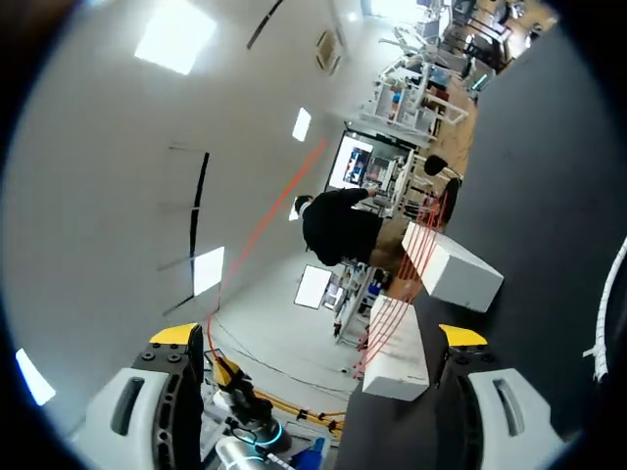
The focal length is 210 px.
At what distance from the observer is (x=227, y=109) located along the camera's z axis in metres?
1.716

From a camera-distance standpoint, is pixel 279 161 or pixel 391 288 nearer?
pixel 279 161

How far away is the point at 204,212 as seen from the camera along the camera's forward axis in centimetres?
210.1

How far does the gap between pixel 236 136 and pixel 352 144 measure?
1.352 metres

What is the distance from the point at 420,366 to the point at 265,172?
10.675 ft

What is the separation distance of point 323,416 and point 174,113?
10.181 feet

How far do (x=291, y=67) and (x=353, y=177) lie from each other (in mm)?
2008

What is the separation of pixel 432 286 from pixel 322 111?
15.713ft

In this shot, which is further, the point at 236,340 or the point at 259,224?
the point at 259,224

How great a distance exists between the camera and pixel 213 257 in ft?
8.352

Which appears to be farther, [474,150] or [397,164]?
[397,164]

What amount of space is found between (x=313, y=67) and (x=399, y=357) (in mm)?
4090

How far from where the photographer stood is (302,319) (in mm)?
3553

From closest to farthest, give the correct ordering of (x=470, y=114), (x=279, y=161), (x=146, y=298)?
(x=146, y=298) < (x=470, y=114) < (x=279, y=161)

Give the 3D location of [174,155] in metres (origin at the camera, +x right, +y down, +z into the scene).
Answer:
(-1.276, -0.751, 1.390)

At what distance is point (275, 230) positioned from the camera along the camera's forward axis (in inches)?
172.73

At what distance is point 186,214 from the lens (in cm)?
183.0

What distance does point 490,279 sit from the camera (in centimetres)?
20.8

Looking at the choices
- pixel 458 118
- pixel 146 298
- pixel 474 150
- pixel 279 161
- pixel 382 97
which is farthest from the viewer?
pixel 382 97

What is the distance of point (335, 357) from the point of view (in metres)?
2.814

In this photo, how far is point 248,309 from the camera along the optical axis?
3.337m

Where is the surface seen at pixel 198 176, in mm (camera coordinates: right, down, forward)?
(-1236, -648, 1792)

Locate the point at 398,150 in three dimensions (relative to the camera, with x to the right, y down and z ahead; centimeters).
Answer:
(212.3, -239.6, 486.8)
